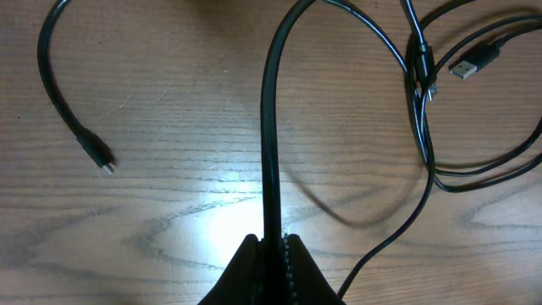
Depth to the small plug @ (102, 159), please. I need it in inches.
7.5 in

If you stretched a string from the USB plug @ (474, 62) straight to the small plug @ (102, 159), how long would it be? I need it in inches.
11.3 in

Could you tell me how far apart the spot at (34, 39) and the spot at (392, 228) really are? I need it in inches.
12.2 in

